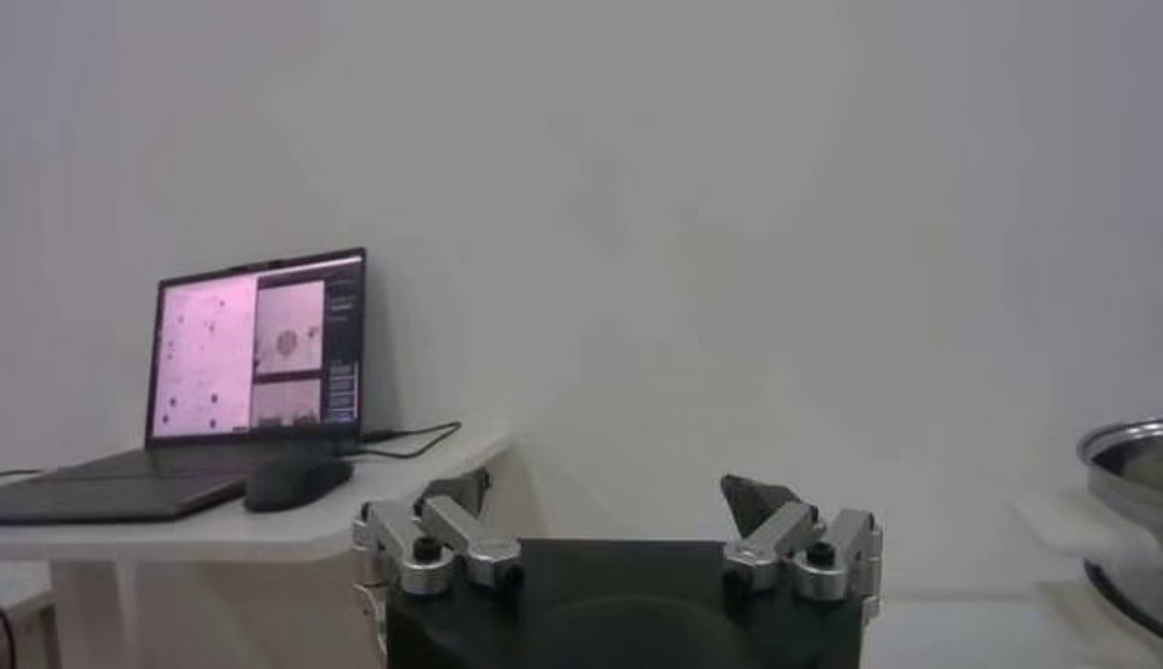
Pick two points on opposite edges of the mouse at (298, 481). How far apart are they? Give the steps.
True span ≈ 9.1 cm
Edge pixels: (246, 488), (350, 475)
Span in the image = √((350 - 246)² + (488 - 475)²) = 105 px
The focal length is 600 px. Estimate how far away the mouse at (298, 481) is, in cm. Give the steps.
Distance = focal length · true span / span in the image = 600 · 9.1 / 105 = 52.0 cm
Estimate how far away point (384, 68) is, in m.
0.786
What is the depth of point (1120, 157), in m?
0.556
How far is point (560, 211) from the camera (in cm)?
72.3
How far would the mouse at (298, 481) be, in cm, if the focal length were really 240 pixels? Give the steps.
Distance = focal length · true span / span in the image = 240 · 9.1 / 105 = 20.8 cm
